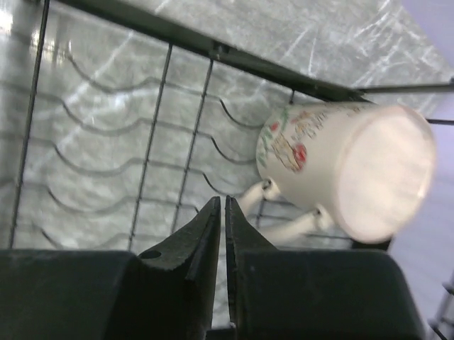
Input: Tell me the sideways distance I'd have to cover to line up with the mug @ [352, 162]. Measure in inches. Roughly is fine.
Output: right: 3 inches
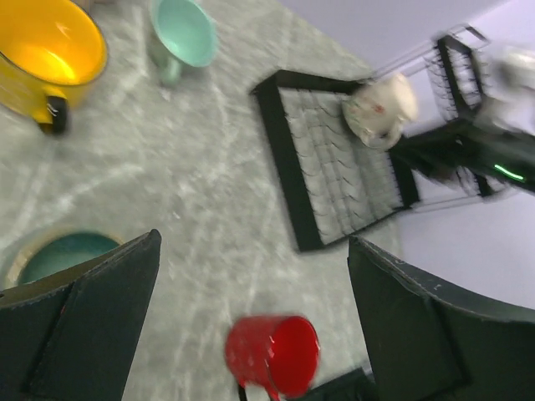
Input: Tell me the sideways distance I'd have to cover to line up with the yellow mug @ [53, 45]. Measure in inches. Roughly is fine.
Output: left: 8 inches
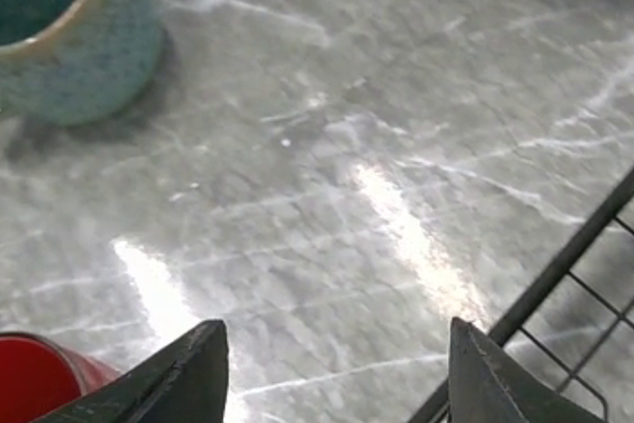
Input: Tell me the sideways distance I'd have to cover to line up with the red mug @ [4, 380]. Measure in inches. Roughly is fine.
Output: left: 6 inches
